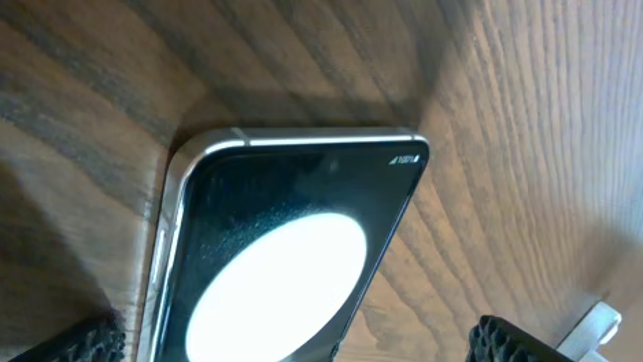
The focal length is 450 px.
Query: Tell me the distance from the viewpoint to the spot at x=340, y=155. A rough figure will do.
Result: 10 centimetres
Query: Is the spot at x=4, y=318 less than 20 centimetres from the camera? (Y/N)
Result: Y
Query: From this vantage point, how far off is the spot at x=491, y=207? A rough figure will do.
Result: 19 centimetres
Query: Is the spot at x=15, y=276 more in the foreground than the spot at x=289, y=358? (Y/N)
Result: Y
